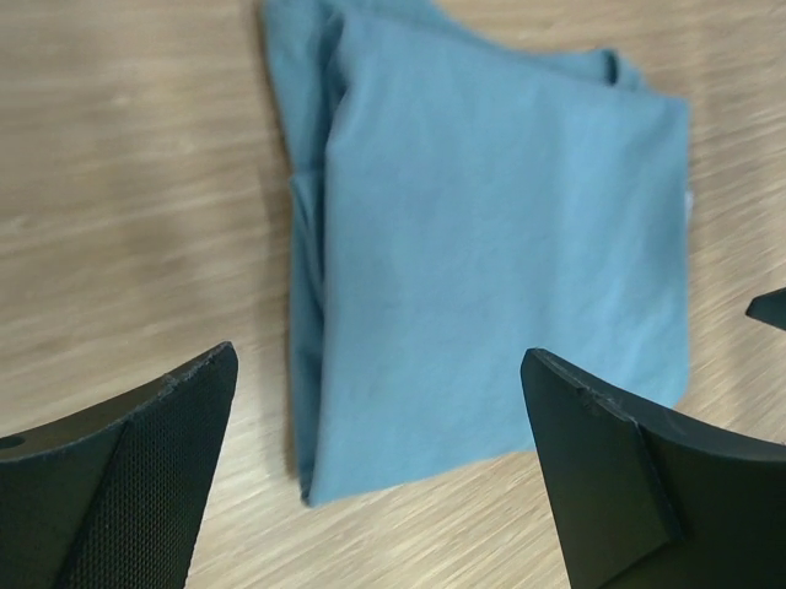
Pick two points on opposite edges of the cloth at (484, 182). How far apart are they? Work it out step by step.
Actual span ≈ 22.5 cm
Opposite edges: (473, 33), (504, 453)
Span in the image = √((504 - 473)² + (453 - 33)²) = 421 px
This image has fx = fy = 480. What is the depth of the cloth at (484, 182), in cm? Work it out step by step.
Distance = focal length × actual span / span in the image = 480 × 22.5 / 421 = 25.7 cm
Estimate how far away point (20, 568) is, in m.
0.065
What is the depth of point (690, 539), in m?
0.070
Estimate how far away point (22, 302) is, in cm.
17.5
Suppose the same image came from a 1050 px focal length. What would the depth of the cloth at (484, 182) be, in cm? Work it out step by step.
Distance = focal length × actual span / span in the image = 1050 × 22.5 / 421 = 56.1 cm
